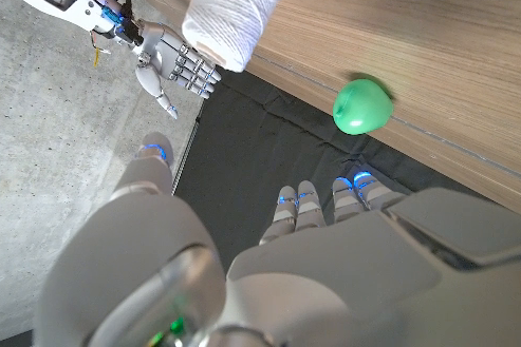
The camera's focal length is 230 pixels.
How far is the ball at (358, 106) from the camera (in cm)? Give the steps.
Real size ≈ 7.2 cm
Edge pixels: (341, 89), (379, 127)
Size in pixels = √((379 - 341)² + (127 - 89)²) = 54 px
Distance = focal length · real size / size in pixels = 230 · 7.2 / 54 = 30.7 cm
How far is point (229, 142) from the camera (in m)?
1.10
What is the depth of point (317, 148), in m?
0.84
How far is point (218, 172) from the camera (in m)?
1.15
